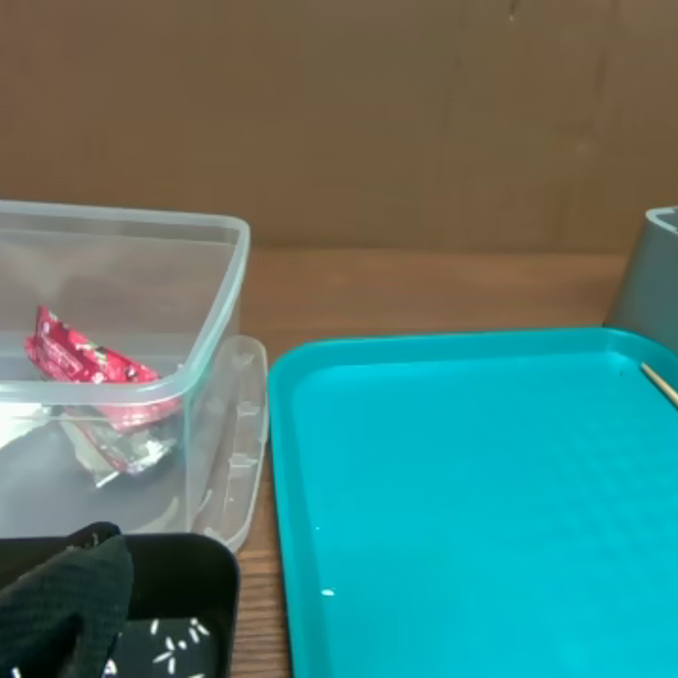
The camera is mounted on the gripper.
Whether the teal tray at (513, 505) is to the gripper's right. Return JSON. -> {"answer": true}
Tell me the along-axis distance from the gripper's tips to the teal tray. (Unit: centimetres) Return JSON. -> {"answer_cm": 18.8}
